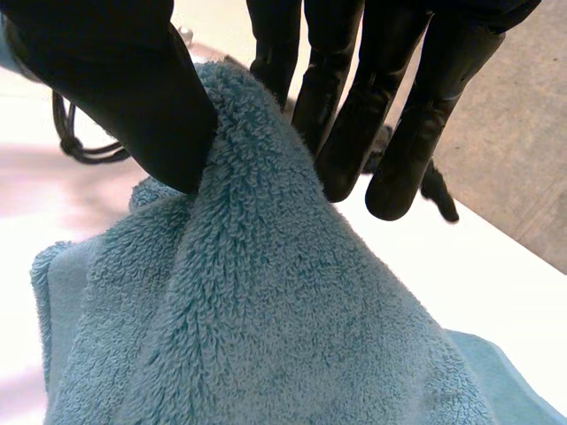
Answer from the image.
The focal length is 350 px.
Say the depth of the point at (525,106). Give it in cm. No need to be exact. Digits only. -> 68
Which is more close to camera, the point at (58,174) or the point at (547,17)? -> point at (58,174)
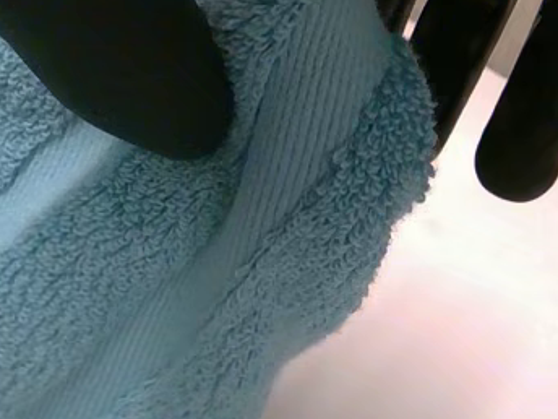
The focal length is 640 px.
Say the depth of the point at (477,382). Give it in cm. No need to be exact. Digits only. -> 35
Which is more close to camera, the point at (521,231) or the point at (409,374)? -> point at (409,374)
